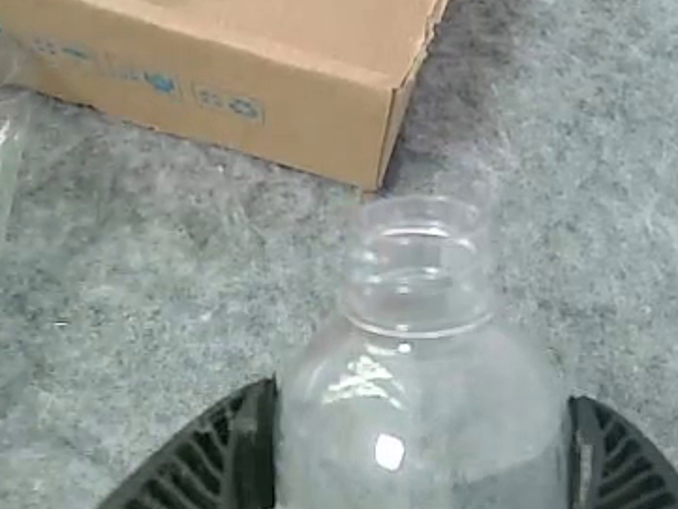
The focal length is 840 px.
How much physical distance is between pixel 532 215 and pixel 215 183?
0.311 ft

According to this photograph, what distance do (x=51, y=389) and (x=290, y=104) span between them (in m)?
0.098

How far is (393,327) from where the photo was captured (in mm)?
142

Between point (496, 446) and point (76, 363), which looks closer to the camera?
point (496, 446)

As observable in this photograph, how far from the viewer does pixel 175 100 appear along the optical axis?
0.790ft

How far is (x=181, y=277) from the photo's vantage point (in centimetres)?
24.2

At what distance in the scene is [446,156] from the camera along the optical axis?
25.8 centimetres

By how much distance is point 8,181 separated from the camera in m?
0.256

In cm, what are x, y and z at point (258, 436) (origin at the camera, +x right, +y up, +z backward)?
(-1.2, -2.7, -12.5)

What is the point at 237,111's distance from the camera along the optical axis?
0.770 ft

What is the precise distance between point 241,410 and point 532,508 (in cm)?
4.8

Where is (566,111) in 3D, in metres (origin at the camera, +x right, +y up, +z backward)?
(0.072, 0.045, -0.265)

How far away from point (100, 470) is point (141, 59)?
10.7cm

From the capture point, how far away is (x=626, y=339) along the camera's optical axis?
0.234 metres

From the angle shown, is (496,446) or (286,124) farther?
(286,124)

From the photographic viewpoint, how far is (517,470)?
12.9 cm
